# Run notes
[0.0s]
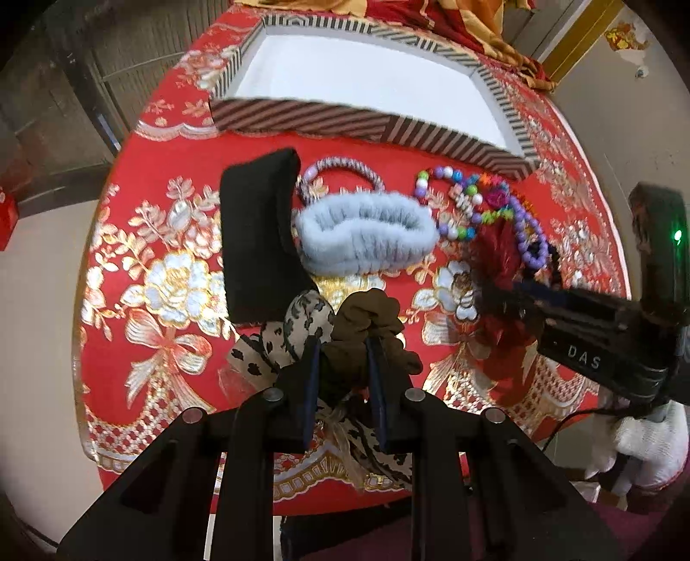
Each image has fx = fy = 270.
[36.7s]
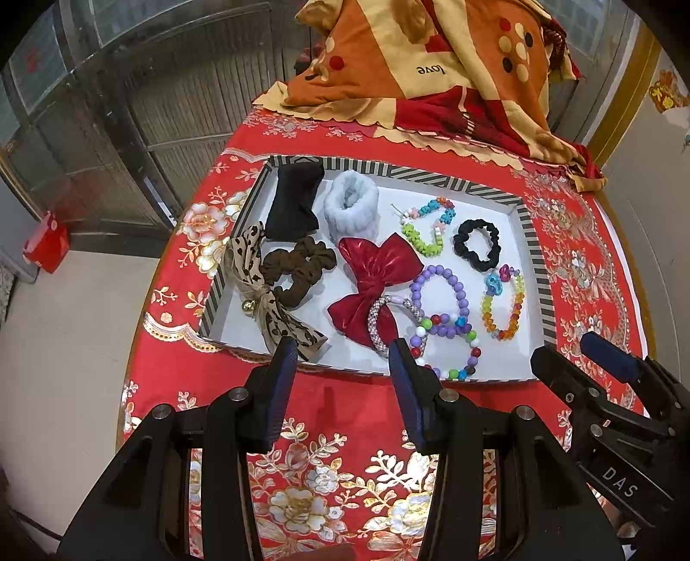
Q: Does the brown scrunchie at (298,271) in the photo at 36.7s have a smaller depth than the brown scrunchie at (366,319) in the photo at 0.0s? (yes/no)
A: No.
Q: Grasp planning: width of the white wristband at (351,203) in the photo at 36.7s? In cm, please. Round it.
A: Around 5 cm.
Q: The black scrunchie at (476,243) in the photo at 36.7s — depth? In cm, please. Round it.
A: Around 28 cm.
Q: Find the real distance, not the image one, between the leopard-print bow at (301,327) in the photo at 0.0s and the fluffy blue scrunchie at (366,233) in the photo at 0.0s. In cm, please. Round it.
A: Around 6 cm.
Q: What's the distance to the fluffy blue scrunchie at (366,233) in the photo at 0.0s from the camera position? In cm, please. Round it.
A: Around 14 cm.
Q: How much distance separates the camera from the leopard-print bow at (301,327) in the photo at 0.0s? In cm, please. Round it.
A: Around 12 cm.
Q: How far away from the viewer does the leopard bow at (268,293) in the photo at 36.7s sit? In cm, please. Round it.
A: Around 23 cm.
